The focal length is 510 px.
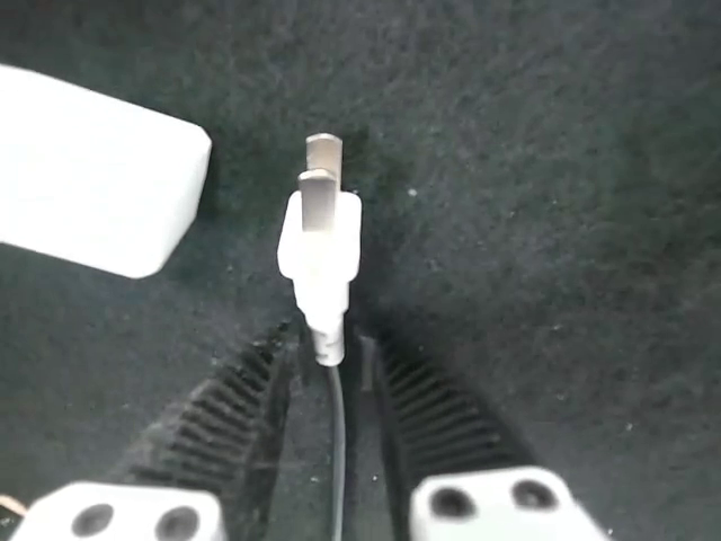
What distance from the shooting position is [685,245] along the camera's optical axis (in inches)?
4.20

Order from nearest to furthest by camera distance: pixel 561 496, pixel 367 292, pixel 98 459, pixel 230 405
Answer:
pixel 561 496 → pixel 230 405 → pixel 367 292 → pixel 98 459

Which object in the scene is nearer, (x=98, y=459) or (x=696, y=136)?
(x=696, y=136)

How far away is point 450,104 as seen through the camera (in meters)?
0.096

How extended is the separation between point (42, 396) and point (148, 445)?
0.074 meters

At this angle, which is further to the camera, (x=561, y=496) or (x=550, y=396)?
(x=550, y=396)

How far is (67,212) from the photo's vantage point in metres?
0.086

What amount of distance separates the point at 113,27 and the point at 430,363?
0.089 meters

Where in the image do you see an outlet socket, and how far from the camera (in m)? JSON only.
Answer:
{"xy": [96, 169], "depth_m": 0.086}

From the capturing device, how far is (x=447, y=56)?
0.093m

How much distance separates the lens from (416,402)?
96 millimetres

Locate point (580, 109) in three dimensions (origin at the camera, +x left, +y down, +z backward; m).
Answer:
(-0.042, -0.029, -0.095)

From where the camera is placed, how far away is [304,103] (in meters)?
0.098

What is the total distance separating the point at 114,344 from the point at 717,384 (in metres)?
0.148

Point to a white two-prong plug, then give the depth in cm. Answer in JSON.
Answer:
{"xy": [321, 241], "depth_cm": 9.8}

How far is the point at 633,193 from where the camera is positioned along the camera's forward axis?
0.102m

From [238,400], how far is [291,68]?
63mm

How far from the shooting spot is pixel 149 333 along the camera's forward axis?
0.126 m

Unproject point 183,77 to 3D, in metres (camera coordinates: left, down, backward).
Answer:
(0.033, -0.035, -0.097)
